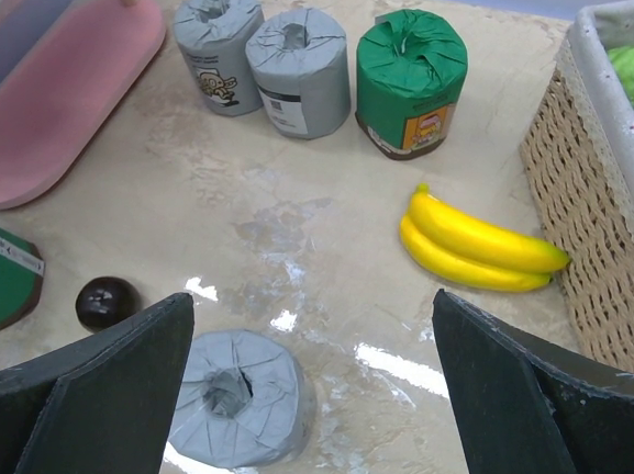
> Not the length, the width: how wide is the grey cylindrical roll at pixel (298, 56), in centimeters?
About 9.9 centimeters
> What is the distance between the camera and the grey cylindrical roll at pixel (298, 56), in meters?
About 0.452 meters
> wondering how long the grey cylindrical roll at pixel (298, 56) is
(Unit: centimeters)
About 14.1 centimeters
